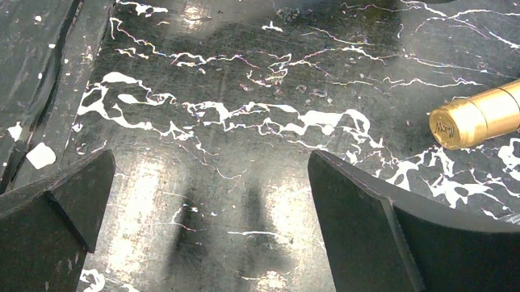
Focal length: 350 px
[request] Which side of centre would the gold foil located at (512, 107) appear on in a copy of this photo wrongly mirrored left-to-right twice, right or left? Return JSON.
[reply] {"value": "right"}
[request] Does the left side of the frame lie nearer to the gold foil located at (512, 107) than the right side does? Return JSON.
[reply] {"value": "no"}
